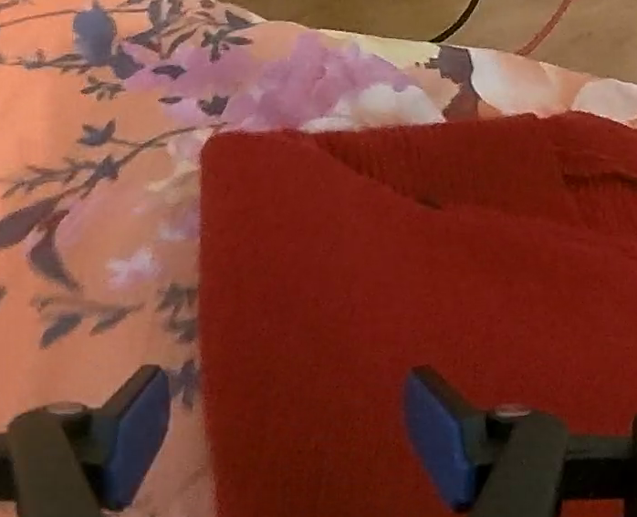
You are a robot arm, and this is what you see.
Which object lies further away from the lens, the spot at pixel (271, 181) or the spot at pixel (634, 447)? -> The spot at pixel (271, 181).
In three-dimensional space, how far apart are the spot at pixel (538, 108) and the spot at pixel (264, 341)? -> 0.198 meters.
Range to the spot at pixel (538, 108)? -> 0.322 meters.
